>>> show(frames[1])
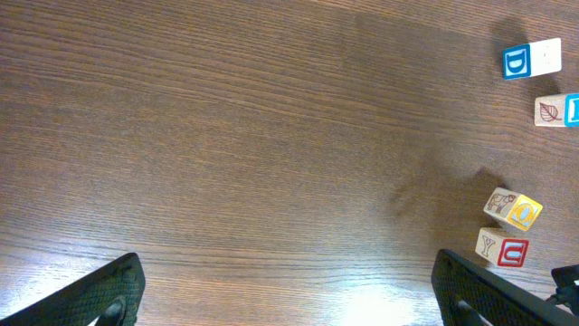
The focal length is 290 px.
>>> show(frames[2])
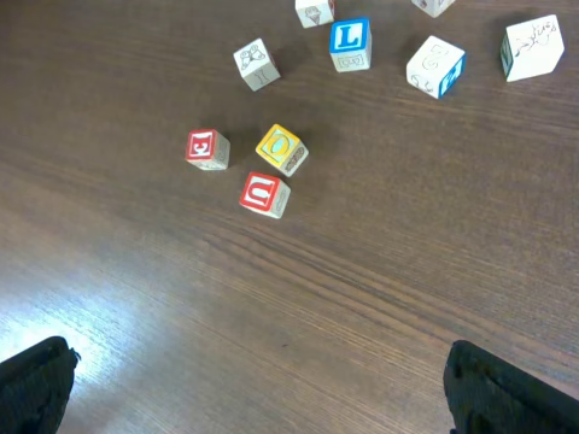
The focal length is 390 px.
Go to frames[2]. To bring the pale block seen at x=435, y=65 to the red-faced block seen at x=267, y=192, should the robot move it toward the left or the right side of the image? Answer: Left
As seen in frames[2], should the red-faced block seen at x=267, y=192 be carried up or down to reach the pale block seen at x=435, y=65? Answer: Up
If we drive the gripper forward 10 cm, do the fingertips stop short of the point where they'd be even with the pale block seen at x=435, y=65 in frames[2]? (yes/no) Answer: Yes
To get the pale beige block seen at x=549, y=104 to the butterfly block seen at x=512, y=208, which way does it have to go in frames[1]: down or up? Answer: Down
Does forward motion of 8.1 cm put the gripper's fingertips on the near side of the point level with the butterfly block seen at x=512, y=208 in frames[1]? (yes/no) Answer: Yes
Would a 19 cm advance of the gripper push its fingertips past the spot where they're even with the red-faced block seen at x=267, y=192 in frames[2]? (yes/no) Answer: No
